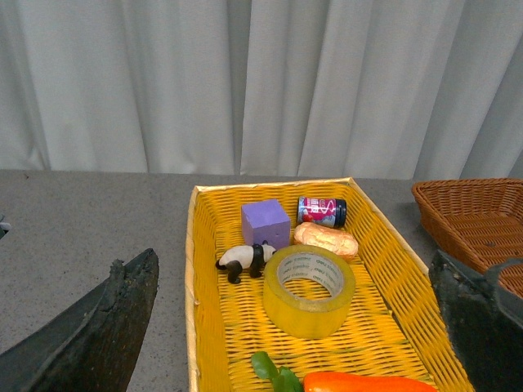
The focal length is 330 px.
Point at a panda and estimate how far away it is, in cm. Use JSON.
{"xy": [240, 257], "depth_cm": 43.2}
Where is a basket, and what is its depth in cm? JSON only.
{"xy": [393, 334], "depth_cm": 39.0}
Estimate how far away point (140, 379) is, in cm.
33.7
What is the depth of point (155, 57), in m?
0.580
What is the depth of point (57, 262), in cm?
46.7
